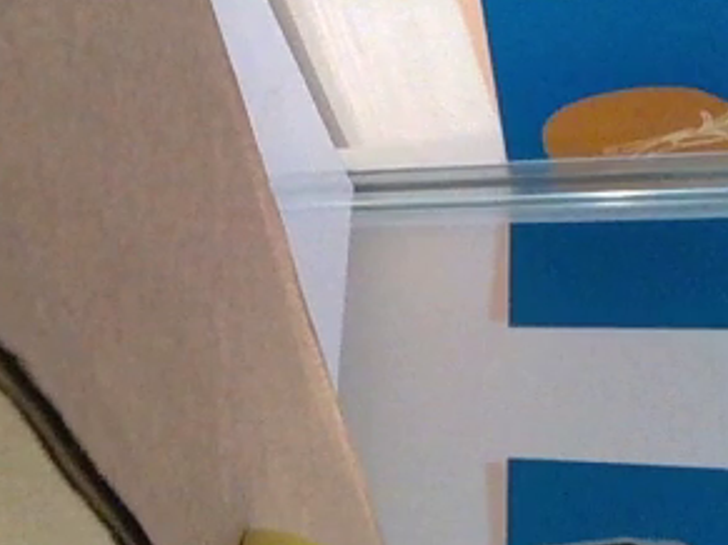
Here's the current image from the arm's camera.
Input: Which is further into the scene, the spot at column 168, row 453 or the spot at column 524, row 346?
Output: the spot at column 524, row 346
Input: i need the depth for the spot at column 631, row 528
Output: 30.6 inches
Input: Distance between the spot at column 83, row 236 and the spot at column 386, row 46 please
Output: 27.0 inches
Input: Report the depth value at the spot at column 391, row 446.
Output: 32.7 inches
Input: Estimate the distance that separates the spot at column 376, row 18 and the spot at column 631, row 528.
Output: 16.6 inches
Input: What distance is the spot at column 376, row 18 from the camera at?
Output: 27.2 inches
